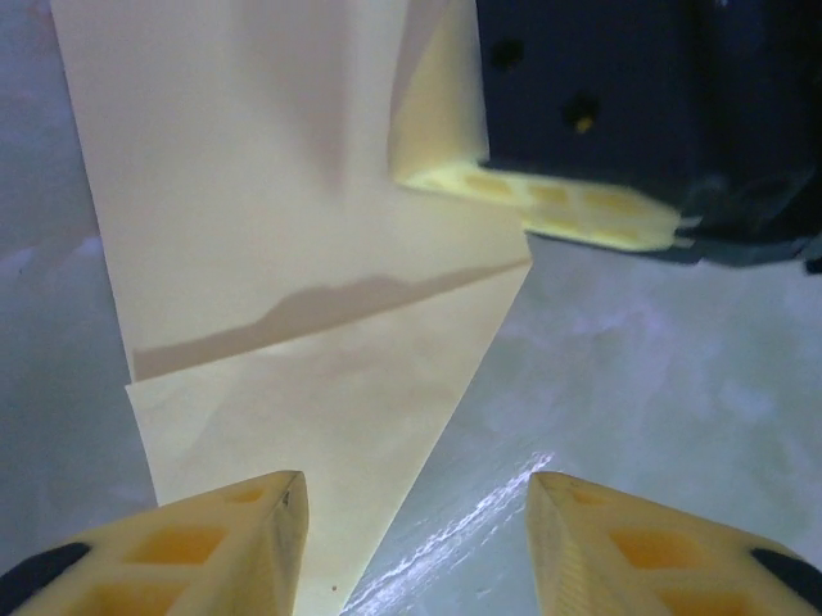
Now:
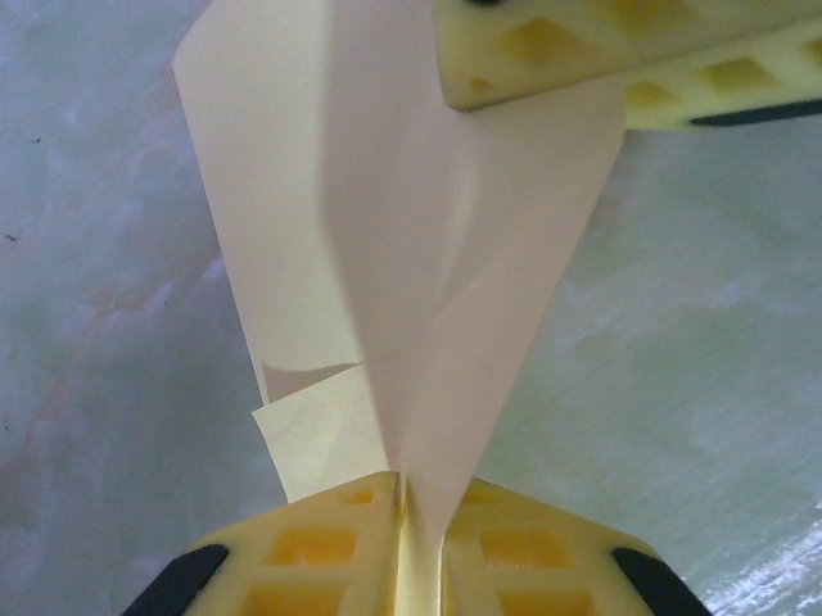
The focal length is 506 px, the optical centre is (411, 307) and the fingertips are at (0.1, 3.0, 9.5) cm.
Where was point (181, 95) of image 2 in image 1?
[60, 38]
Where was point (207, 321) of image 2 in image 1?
[75, 297]
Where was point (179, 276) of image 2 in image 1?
[42, 245]
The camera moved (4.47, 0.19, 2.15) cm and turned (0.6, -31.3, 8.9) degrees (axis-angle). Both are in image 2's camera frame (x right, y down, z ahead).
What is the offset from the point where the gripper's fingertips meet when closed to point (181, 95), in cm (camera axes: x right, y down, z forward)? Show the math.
Match in image 1: (60, 38)
Lens distortion: small
Corrected for the turn = (60, 38) rotated by (-0.6, 31.3, -8.9) degrees = (353, 122)
Parallax in x = 353 − 181 = 172 px
Pixels from centre = 353 − 411 = -58 px
Depth = (focal length × move right − pixels from centre × move ahead) / parallax = (506 × 4.47 − (-58) × 2.15) / 172 = (2261.82 − (-124.7)) / 172 = 2386.52 / 172 = 13.9 cm
Right of the camera = (x − centre x) × depth / focal length = (181 − 411) × 13.9 / 506 = -6.3 cm
Down from the camera = (y − centre y) × depth / focal length = (95 − 307) × 13.9 / 506 = -5.8 cm
From the fingertips = (right, down, depth) − fingertips = (-6.3, -5.8, 13.9) − (0.1, 3.0, 9.5) = (-6.4, -8.8, 4.4) cm
If I closed now, would that point be between the fingertips? no
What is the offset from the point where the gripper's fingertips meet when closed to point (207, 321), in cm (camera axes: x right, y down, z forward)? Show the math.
Match in image 1: (75, 297)
Lens distortion: small
Corrected for the turn = (75, 297) rotated by (-0.6, 31.3, -8.9) degrees = (392, 328)
Parallax in x = 392 − 207 = 185 px
Pixels from centre = 392 − 411 = -19 px
Depth = (focal length × move right − pixels from centre × move ahead) / parallax = (506 × 4.47 − (-19) × 2.15) / 185 = (2261.82 − (-40.85)) / 185 = 2302.67 / 185 = 12.4 cm
Right of the camera = (x − centre x) × depth / focal length = (207 − 411) × 12.4 / 506 = -5.0 cm
Down from the camera = (y − centre y) × depth / focal length = (321 − 307) × 12.4 / 506 = 0.3 cm
From the fingertips = (right, down, depth) − fingertips = (-5.0, 0.3, 12.4) − (0.1, 3.0, 9.5) = (-5.1, -2.7, 2.9) cm
If I closed now, would that point be between the fingertips? no
